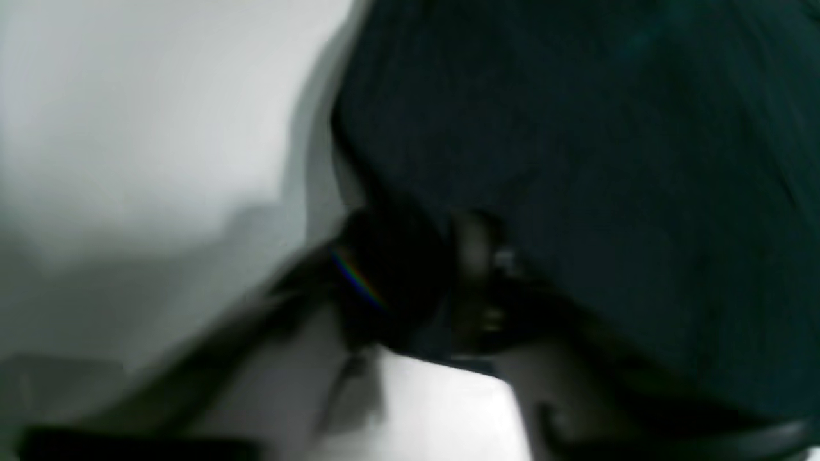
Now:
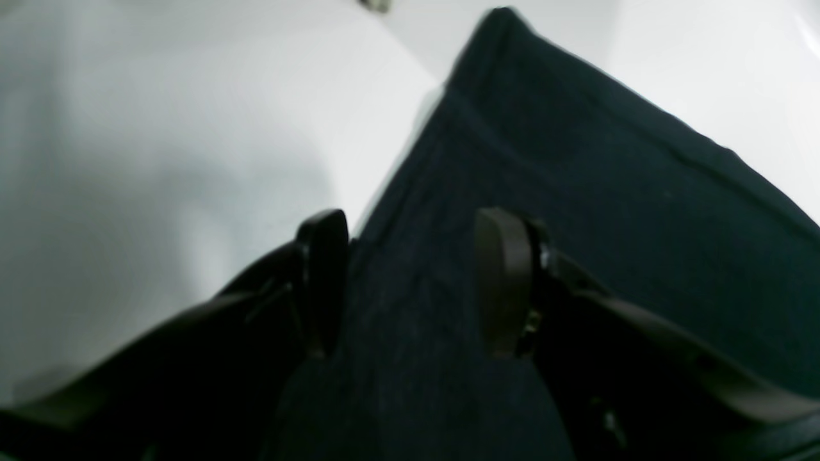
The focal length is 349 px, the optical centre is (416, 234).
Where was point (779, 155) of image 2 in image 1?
out of view
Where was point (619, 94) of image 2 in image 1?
out of view
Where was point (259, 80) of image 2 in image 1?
out of view
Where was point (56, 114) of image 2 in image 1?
out of view
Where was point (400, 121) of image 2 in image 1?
out of view
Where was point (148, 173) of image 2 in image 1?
out of view
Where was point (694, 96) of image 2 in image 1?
out of view
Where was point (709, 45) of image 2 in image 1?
out of view
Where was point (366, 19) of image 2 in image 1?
out of view
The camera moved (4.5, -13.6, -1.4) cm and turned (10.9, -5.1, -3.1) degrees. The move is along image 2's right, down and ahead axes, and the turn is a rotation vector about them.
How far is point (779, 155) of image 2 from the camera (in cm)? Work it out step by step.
Same point in image 1: out of view, so can't triangulate
Estimated depth: about 30.4 cm
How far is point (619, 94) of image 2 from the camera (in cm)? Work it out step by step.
Same point in image 1: out of view, so can't triangulate
Estimated depth: about 29.0 cm
